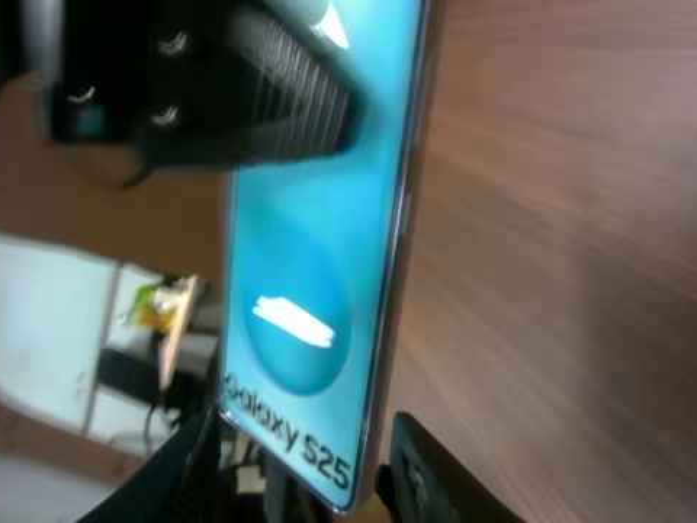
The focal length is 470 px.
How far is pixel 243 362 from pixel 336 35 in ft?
0.324

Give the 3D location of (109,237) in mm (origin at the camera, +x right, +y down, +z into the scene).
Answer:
(-433, -44, 815)

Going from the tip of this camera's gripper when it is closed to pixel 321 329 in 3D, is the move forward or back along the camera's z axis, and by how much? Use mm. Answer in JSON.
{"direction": "forward", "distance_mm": 30}

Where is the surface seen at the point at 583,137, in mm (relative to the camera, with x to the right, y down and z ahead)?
(142, -76, 299)

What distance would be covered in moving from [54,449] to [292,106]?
13.79 inches

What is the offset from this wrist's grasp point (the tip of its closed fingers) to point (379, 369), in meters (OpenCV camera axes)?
(0.016, -0.008, 0.021)

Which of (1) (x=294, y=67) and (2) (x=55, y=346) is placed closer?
(1) (x=294, y=67)

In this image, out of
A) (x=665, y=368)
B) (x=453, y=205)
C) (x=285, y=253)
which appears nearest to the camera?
(x=285, y=253)

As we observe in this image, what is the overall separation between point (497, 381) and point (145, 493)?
11.55 inches

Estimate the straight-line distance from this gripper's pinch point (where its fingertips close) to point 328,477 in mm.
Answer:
38

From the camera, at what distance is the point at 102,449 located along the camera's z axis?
367 mm

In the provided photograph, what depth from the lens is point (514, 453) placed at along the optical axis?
29.8 centimetres

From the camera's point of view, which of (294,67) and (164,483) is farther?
(294,67)

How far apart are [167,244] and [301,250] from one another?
80.5cm

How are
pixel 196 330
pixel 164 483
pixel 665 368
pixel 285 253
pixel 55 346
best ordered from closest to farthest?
1. pixel 164 483
2. pixel 285 253
3. pixel 665 368
4. pixel 196 330
5. pixel 55 346

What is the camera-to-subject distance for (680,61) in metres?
0.256

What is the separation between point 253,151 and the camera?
0.121 m

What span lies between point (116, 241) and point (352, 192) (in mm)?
828

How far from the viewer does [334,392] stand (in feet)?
0.400

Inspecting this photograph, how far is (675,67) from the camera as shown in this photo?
258 mm

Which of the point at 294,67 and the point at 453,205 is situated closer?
the point at 294,67

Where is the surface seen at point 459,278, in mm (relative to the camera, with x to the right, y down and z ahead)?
(85, 13, 372)

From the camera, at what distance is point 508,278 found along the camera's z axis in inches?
12.94

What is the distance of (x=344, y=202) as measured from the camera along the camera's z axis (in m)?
0.114

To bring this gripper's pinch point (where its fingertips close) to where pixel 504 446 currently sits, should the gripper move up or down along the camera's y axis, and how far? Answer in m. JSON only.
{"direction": "down", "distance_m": 0.082}

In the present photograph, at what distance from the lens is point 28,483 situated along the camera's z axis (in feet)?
1.028

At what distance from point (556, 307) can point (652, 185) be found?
82mm
